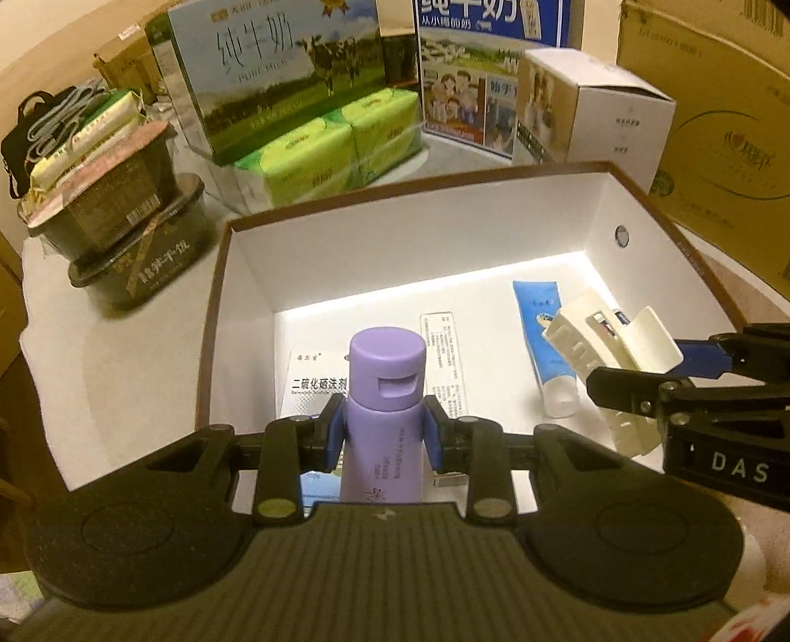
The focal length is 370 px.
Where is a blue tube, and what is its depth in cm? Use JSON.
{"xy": [538, 300], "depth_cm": 32.2}
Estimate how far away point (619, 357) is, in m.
0.148
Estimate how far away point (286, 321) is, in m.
0.339
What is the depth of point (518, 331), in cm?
30.9
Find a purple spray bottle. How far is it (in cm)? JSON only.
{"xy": [382, 456], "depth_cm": 12.5}
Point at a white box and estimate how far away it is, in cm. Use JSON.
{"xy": [580, 107], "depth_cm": 25.5}
